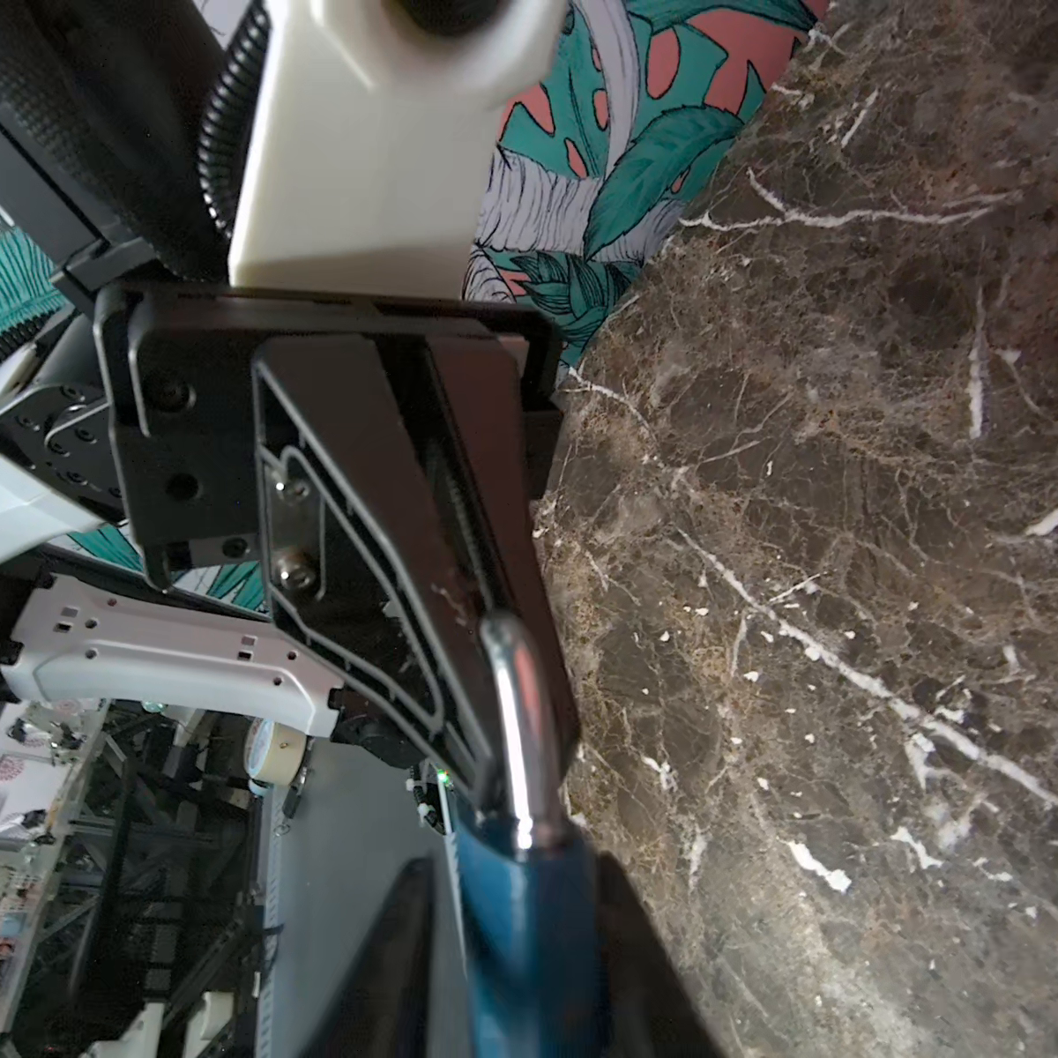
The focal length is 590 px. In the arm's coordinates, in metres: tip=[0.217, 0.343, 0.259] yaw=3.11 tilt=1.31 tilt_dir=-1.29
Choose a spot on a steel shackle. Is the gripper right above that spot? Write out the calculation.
Steel shackle: pixel (515, 716)
Where the gripper would land: (996, 993)
Gap right in the image ≈ 0.025 m (as if seen from straight overhead; perspective puts the point's pixel left of the landing spot)
Gap up in the image ≈ 0.013 m
Image right, in the arm's axes = (cos(yaw), sin(yaw)) = (cos(3.11), sin(3.11)) = (-1.000, 0.032)
Image up, in the arm's axes = (-sin(yaw), cos(yaw)) = (-0.032, -1.000)
Move = gap right * image right + gap up * image up = 0.025 * (-1.000, 0.032) + 0.013 * (-0.032, -1.000) = (-0.025, -0.012) m
New position = tip + move = (0.217, 0.343) + (-0.025, -0.012) = (0.192, 0.331) m
Length of the move = sqrt((-0.025)^2 + (-0.012)^2) = 0.028 m
Lined up (within 0.02 m)? 0.028 >= 0.02, so no
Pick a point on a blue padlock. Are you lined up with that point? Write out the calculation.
Blue padlock: pixel (523, 924)
Where the gripper would land: (996, 993)
Gap right in the image ≈ 0.018 m (as if seen from straight overhead; perspective puts the point's pixel left of the landing spot)
Gap up in the image ≈ -0.008 m (as if seen from straight overhead; perspective puts the point's pixel above the landing spot)
Image right, in the arm's axes = (cos(yaw), sin(yaw)) = (cos(3.11), sin(3.11)) = (-1.000, 0.032)
Image up, in the arm's axes = (-sin(yaw), cos(yaw)) = (-0.032, -1.000)
Move = gap right * image right + gap up * image up = 0.018 * (-1.000, 0.032) + (-0.008) * (-0.032, -1.000) = (-0.018, 0.009) m
New position = tip + move = (0.217, 0.343) + (-0.018, 0.009) = (0.199, 0.352) m
Length of the move = sqrt((-0.018)^2 + 0.009^2) = 0.02012 m
Lined up (within 0.02 m)? 0.02012 >= 0.02, so no
